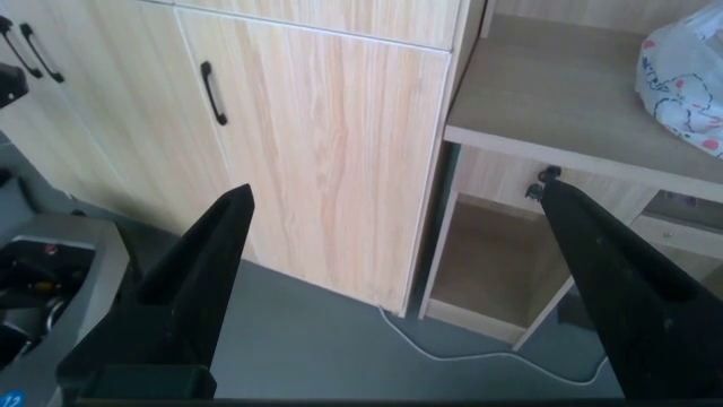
Where along the depth axis is the pale wood cabinet doors located at x=328, y=135, counting from the camera? [cm] Tell me briefly.
Close to 66.1 cm.

I need the actual distance from the pale wood cabinet doors located at x=328, y=135 to point x=80, y=181, not the on-screen one. [cm] Answer in a sentence.
They're about 98.2 cm apart.

How far is point x=79, y=239 from me, looking through this camera? [cm] Tell me briefly.
Approximately 100.4 cm.

Judging from the image, how far is point x=79, y=239 from point x=411, y=245? [cm] Tell me briefly.
Approximately 90.0 cm.

What is the distance between the camera and point x=532, y=42? [cm] Tell me briefly.
73.4 cm from the camera.

Estimate how far from the lens point x=246, y=115 is. [cm] Answer in a sentence.
Its depth is about 69.3 cm.

